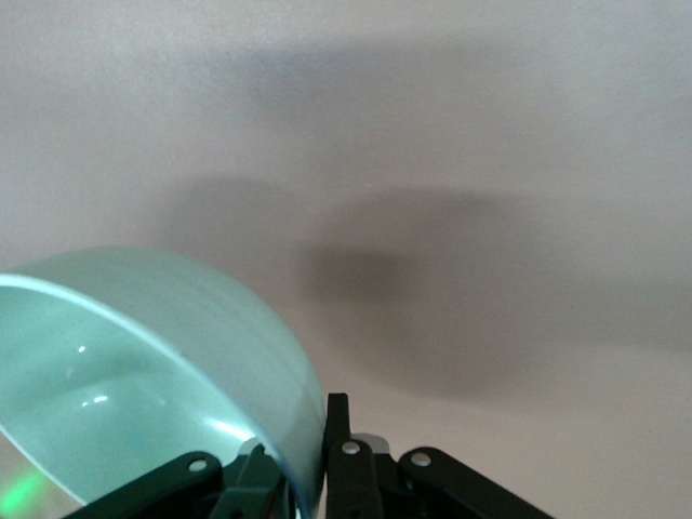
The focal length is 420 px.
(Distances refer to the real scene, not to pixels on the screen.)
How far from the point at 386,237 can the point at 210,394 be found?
120mm

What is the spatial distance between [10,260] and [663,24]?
1.457 feet

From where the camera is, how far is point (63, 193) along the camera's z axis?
0.947 feet

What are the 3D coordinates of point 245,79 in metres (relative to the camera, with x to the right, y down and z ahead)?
(-0.053, -0.094, 0.216)

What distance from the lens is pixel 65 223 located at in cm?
30.1

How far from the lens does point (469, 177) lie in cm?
20.5

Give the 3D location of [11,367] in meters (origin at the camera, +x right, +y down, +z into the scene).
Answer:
(-0.121, 0.038, 0.149)

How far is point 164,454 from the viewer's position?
0.18m

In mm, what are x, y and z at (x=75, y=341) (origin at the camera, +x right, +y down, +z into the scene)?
(-108, 32, 164)

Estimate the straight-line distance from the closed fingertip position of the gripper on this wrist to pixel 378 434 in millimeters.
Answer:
158

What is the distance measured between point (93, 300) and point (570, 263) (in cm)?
20.5

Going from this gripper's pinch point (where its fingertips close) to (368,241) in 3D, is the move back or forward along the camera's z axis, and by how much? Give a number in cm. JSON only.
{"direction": "forward", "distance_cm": 7.4}

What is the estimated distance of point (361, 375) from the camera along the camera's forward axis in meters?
0.28

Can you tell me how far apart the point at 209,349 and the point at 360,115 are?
0.486ft

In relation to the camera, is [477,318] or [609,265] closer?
[609,265]

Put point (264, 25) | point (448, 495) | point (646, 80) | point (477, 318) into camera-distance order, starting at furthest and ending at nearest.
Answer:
point (477, 318) → point (264, 25) → point (646, 80) → point (448, 495)

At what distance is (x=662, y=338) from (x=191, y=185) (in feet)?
0.90

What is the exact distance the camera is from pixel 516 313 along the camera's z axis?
23.0cm

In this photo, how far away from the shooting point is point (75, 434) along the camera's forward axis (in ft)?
0.55

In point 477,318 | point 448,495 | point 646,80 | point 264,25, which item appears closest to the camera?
point 448,495

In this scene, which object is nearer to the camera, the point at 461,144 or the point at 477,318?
the point at 461,144

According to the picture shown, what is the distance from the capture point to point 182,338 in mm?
97

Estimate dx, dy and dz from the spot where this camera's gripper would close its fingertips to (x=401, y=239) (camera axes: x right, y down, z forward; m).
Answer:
(0.040, -0.072, 0.067)

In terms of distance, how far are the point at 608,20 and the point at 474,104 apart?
0.188ft

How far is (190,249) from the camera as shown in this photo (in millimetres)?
277

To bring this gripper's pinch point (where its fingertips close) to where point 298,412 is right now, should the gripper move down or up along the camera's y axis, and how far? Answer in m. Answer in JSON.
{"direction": "up", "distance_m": 0.019}

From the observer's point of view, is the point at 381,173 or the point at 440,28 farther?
the point at 381,173
